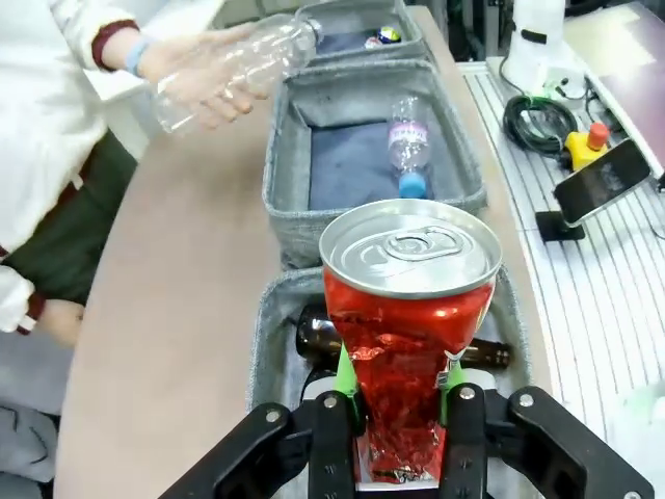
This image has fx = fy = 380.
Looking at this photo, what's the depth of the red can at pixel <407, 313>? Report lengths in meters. About 0.094 meters.
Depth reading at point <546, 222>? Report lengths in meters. About 0.554 meters.
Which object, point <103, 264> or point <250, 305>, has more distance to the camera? Point <103, 264>.
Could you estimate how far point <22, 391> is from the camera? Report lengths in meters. About 1.332 meters.
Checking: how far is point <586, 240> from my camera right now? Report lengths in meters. About 0.525 meters.
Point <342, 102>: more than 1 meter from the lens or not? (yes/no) No.
